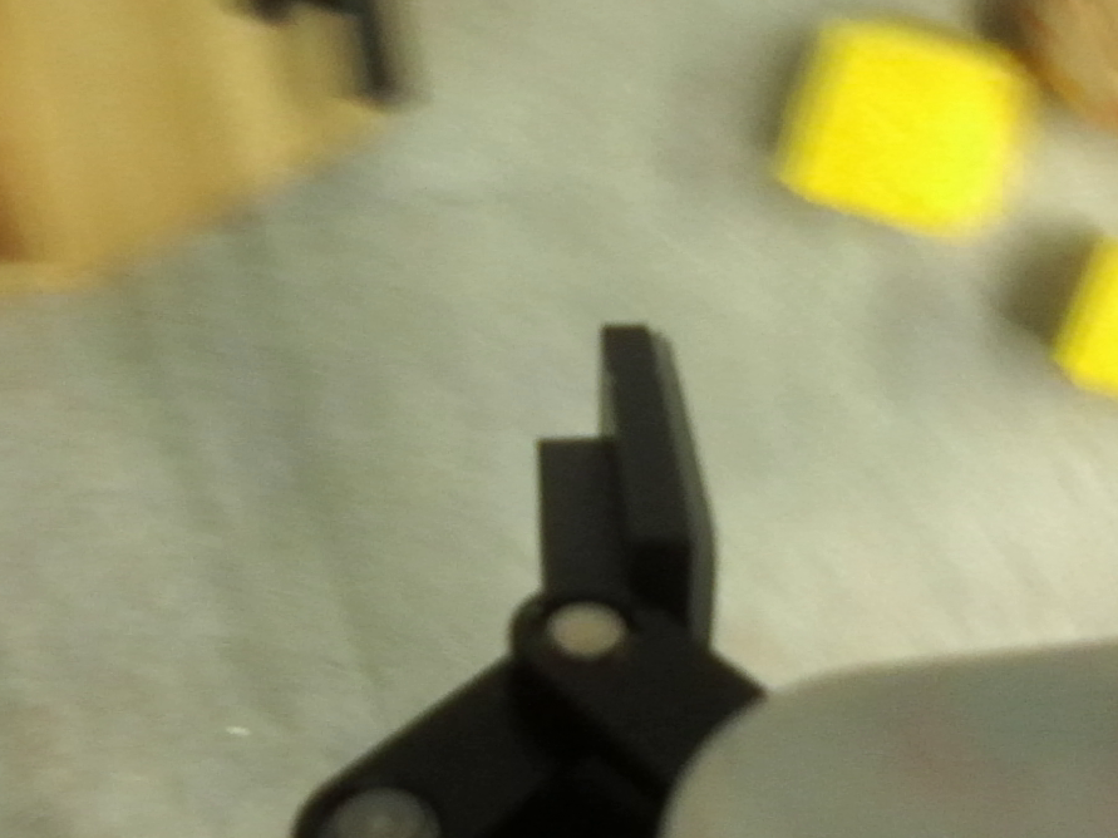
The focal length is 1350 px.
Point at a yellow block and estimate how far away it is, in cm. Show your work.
Position in the image: (905, 134)
Endpoints: (884, 221), (932, 31)
Size in the image = sqrt((932 - 884)^2 + (221 - 31)^2) = 196 px
Real size: about 4.2 cm
Depth = focal length * real size / size in the image = 1350 * 4.2 / 196 = 28.9 cm
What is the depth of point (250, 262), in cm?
39.9
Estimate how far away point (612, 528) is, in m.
0.12
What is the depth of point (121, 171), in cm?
23.9
